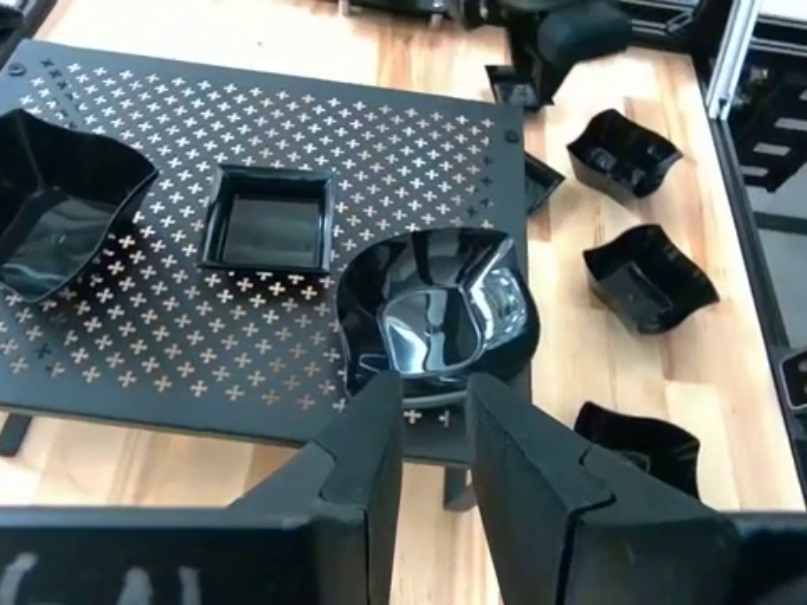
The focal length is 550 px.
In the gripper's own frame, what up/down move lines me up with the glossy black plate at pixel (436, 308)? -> 3.1 cm down
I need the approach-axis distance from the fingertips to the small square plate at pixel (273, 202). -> 19.0 cm
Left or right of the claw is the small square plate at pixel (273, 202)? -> left
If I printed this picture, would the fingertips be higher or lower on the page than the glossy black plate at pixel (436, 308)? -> lower
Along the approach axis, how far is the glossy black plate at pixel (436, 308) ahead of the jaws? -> 14.2 cm
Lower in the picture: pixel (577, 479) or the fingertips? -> pixel (577, 479)
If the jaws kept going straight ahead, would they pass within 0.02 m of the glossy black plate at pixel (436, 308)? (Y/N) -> N
